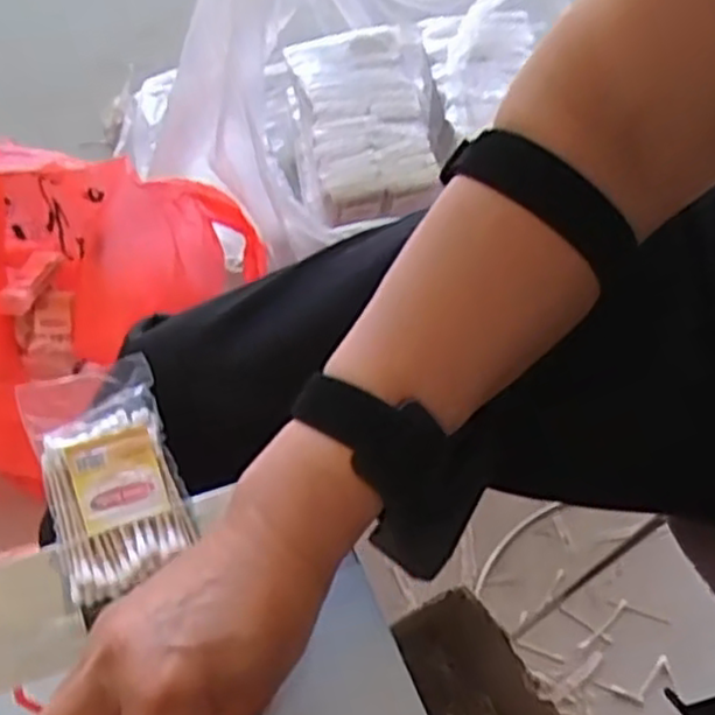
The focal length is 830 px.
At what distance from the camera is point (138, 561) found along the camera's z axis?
13.85 inches

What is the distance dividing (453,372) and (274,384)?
0.332 ft

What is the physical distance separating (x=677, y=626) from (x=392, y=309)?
2.110 feet

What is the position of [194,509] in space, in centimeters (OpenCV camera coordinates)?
(-7.7, 7.1, 38.2)

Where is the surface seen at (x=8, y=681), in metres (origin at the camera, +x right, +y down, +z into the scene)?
(-0.149, 0.138, 0.334)

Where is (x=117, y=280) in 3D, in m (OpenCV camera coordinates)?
(-0.228, -0.072, 0.778)

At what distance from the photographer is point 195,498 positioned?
38.6 cm

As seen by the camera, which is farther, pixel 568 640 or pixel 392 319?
pixel 568 640

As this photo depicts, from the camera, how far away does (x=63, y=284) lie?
91.3cm

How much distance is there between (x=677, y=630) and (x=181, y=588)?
0.662 meters

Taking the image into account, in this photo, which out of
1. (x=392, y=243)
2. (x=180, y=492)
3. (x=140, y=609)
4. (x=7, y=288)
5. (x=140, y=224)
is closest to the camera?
(x=140, y=609)

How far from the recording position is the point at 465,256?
31.4 cm

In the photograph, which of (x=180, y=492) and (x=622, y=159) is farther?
(x=180, y=492)

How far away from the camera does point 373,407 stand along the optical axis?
31.7cm

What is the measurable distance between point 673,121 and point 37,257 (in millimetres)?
741

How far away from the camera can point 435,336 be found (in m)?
0.316

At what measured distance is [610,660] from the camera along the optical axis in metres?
0.802

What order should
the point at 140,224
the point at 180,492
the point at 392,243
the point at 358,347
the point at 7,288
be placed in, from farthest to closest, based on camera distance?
the point at 7,288 > the point at 140,224 > the point at 392,243 > the point at 180,492 > the point at 358,347

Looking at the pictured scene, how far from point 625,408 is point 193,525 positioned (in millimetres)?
209

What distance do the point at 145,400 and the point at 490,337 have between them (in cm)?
16.9

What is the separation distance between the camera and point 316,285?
15.96 inches

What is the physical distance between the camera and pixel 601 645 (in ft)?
2.657

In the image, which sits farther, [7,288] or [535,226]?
[7,288]
